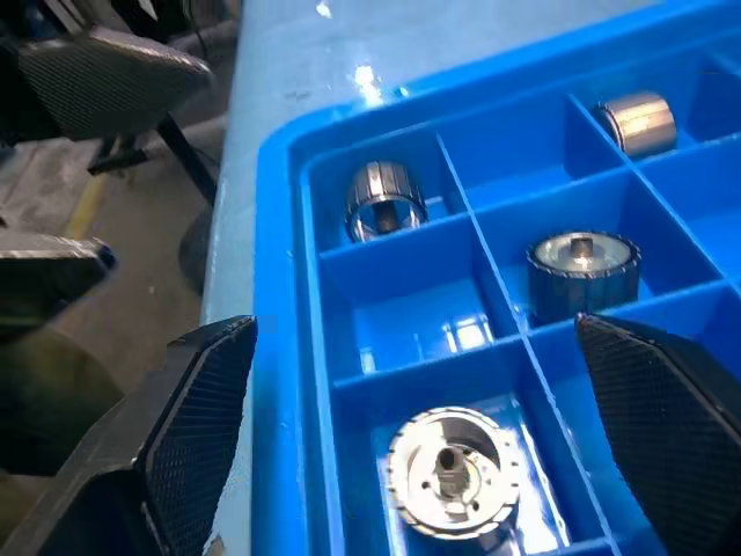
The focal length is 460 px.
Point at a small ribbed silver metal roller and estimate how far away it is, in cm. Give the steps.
Pixel: (384, 203)
Edge pixels: (346, 208), (417, 187)
Apparent size = √((417 - 346)² + (208 - 187)²) = 74 px
True size ≈ 2.9 cm
Distance = focal length × true size / apparent size = 460 × 2.9 / 74 = 18.0 cm
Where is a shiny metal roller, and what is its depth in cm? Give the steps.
Pixel: (639, 122)
Edge pixels: (609, 134), (673, 115)
Apparent size = √((673 - 609)² + (134 - 115)²) = 67 px
True size ≈ 2.3 cm
Distance = focal length × true size / apparent size = 460 × 2.3 / 67 = 15.8 cm
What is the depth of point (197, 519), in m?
0.071
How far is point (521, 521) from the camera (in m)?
0.128
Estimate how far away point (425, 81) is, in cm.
17.8
